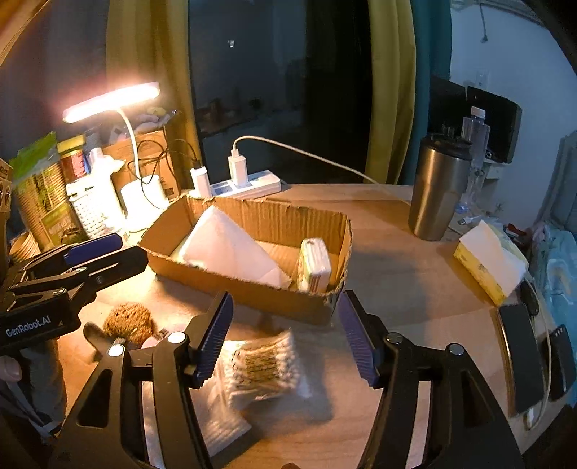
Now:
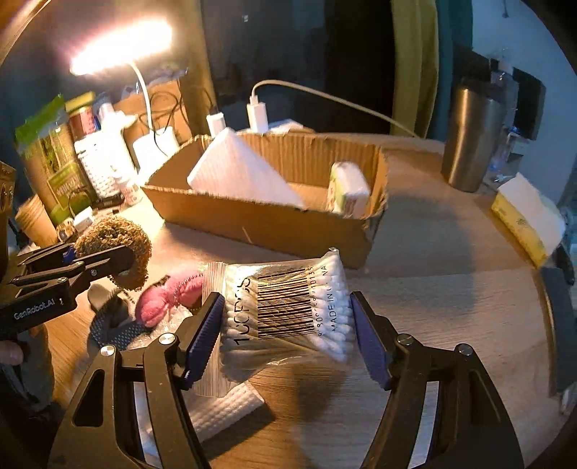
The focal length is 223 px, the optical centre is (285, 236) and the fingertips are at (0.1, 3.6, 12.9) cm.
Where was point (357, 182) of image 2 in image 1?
[321, 262]
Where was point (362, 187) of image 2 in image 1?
[325, 266]
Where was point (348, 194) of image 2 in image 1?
[313, 273]
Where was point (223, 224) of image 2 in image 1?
[210, 286]
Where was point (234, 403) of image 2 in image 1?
[229, 429]
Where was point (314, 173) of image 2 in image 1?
[288, 236]
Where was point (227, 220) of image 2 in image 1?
[214, 285]
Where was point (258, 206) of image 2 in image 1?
[240, 282]
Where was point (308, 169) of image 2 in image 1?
[284, 232]
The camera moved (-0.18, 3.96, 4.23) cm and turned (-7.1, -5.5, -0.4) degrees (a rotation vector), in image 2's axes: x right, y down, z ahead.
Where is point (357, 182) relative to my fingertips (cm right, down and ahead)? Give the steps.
Same point in image 1: (321, 262)
Lens distortion: small
Without the rotation = (321, 262) rotated by (7.1, 5.5, 0.4) degrees = (343, 235)
Disparity in y = 235 − 182 = 53 px
Pixels from centre = 235 − 236 = -1 px
Depth = (focal length × move down − pixels from centre × move ahead) / disparity = (223 × 3.96 − (-1) × 4.23) / 53 = (883.08 − (-4.23)) / 53 = 887.31 / 53 = 16.7 cm
Right of the camera ≈ 5.7 cm
Down from the camera ≈ -4.2 cm
From the fingertips = (right, down, depth) − fingertips = (5.7, -4.2, 16.7) − (0.1, 3.6, 12.9) = (5.6, -7.8, 3.8) cm
Between the fingers? no
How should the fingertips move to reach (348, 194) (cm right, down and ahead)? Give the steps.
Same point in image 1: (313, 273)
Lens distortion: small
Without the rotation = (313, 273) rotated by (7.1, 5.5, 0.4) degrees = (334, 246)
Disparity in y = 246 − 194 = 52 px
Pixels from centre = 246 − 236 = 10 px
Depth = (focal length × move down − pixels from centre × move ahead) / disparity = (223 × 3.96 − 10 × 4.23) / 52 = (883.08 − 42.3) / 52 = 840.78 / 52 = 16.2 cm
Right of the camera = (x − centre x) × depth / focal length = (348 − 285) × 16.2 / 223 = 4.6 cm
Down from the camera = (y − centre y) × depth / focal length = (194 − 236) × 16.2 / 223 = -3.1 cm
From the fingertips = (right, down, depth) − fingertips = (4.6, -3.1, 16.2) − (0.1, 3.6, 12.9) = (4.5, -6.7, 3.3) cm
Between the fingers? no
